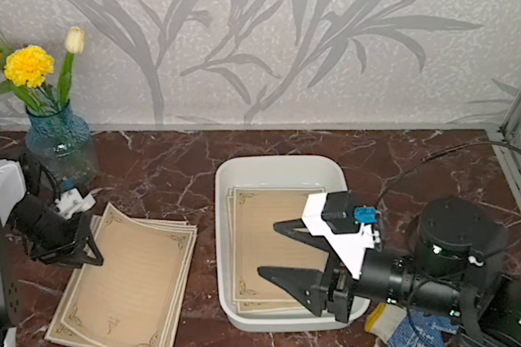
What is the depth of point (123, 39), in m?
1.09
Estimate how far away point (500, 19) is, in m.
1.07
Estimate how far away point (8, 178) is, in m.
0.71
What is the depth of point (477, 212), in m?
0.48
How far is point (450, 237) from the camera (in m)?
0.47
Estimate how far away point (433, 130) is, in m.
1.24
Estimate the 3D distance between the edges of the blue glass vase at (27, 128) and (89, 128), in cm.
11.3
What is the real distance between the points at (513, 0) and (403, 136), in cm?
34.4
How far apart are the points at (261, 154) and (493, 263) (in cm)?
76.3
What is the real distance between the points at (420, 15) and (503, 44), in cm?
20.3
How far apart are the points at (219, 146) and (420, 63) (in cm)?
46.2
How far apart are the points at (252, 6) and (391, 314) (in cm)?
62.0
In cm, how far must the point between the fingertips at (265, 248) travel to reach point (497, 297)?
23.1
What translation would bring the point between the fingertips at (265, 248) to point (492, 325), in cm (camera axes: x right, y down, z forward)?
19.1, 5.1, -12.0
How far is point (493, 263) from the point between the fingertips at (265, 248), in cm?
23.4
